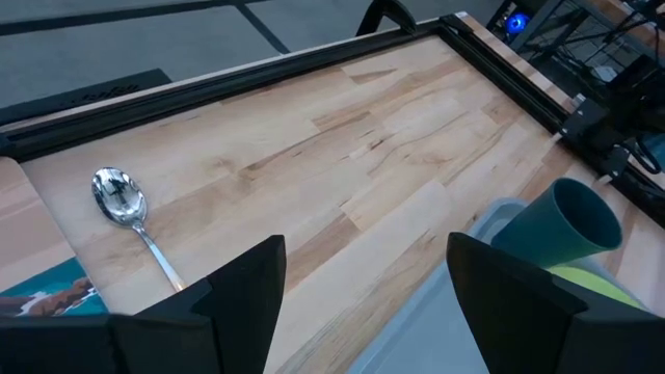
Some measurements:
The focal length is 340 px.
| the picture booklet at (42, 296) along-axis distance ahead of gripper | 9.9 cm |
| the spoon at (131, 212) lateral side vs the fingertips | left |
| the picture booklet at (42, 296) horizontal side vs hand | left |
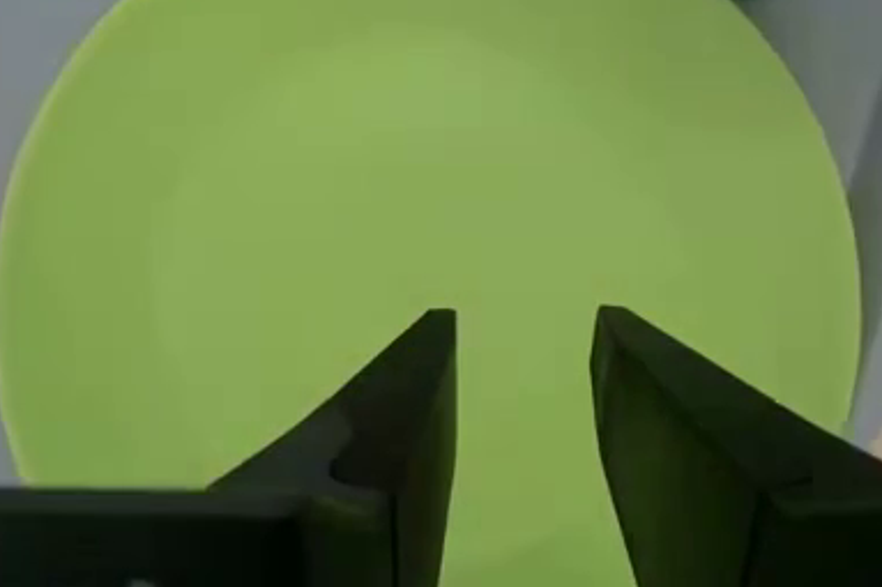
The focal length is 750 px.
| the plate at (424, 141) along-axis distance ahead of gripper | 12.4 cm |
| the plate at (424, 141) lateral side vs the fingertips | left |
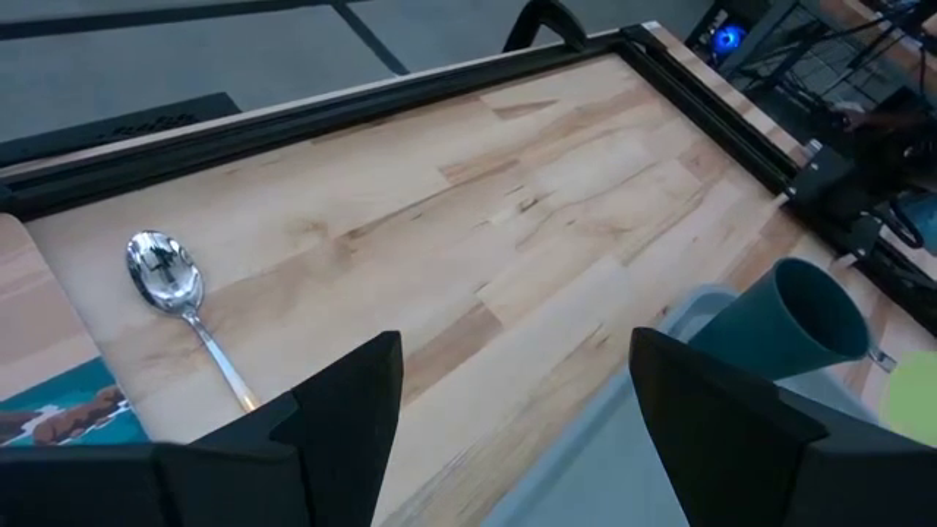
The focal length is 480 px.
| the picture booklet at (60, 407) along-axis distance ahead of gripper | 10.1 cm |
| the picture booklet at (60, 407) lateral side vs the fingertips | left |
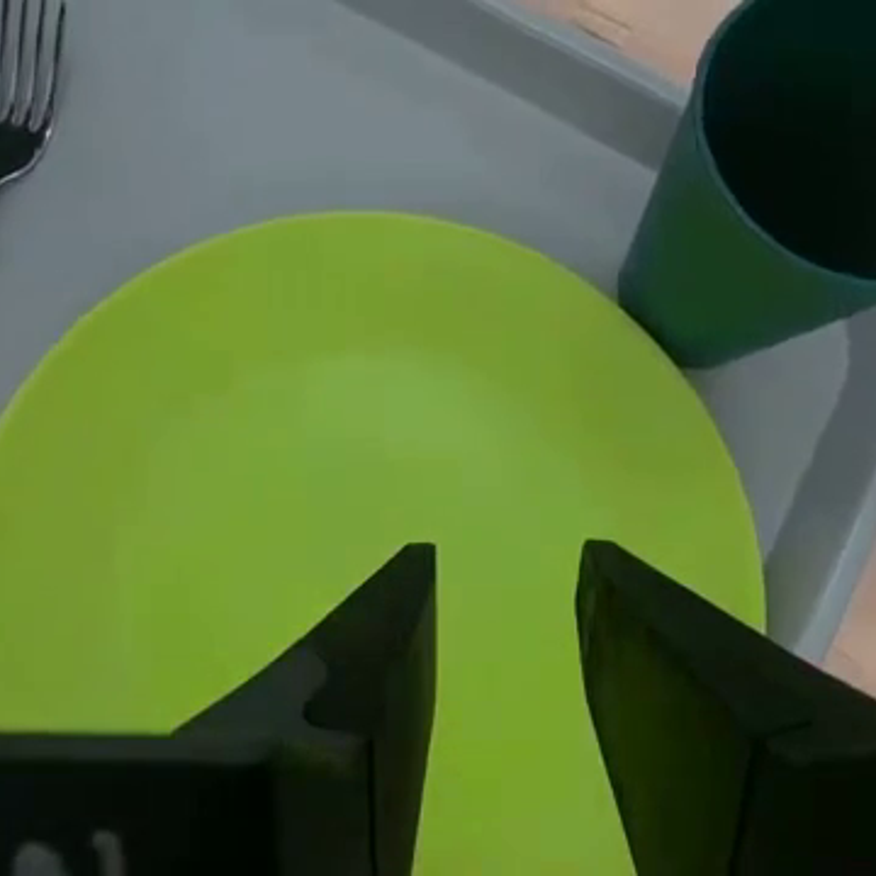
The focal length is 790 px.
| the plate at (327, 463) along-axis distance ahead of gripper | 14.2 cm |
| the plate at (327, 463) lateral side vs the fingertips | left |
